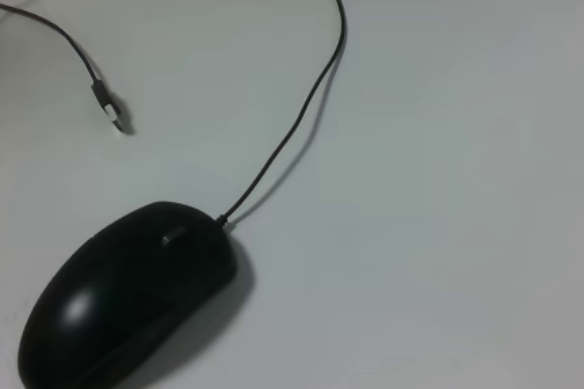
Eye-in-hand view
Prompt: How far should the jaws open to grab the black mouse?
A: 245 mm B: 498 mm C: 120 mm D: 59 mm
Response: D

Prompt: Please estimate the real-world length of the black mouse, taking its longest visible dimension.
A: 185 mm B: 111 mm
Response: B

Prompt: How far is it from the small plug at (114, 114) over to the black mouse at (132, 300)?
A: 138 mm B: 50 mm C: 83 mm
Response: A

